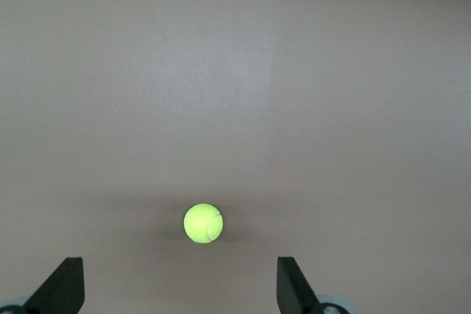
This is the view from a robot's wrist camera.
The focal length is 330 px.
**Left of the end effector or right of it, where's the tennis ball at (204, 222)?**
It's right for the tennis ball at (204, 222).

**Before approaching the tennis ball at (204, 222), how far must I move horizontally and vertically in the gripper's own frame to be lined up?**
It's 1.3 cm right and 10.2 cm down.

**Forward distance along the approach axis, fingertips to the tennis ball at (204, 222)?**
35.3 cm ahead.

